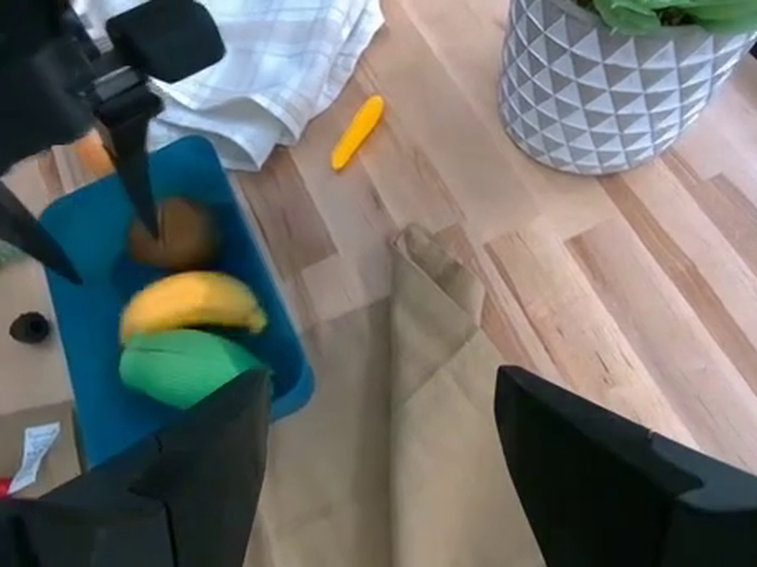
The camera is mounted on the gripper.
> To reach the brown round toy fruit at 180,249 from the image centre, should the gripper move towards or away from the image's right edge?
away from
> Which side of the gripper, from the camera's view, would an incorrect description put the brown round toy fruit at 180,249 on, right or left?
right
